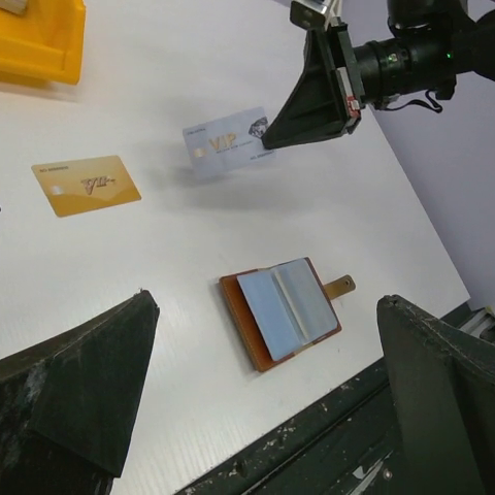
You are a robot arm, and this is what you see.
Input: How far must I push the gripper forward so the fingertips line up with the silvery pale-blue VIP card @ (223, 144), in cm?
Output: 25.7 cm
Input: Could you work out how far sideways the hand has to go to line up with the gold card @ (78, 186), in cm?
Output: 18.3 cm left
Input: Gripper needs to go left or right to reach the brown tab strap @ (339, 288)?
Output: right
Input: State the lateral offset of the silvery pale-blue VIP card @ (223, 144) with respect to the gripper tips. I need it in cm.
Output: 5.4 cm left
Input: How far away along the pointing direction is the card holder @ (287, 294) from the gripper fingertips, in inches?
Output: 7.1 in
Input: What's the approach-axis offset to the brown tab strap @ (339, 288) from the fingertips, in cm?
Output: 21.6 cm
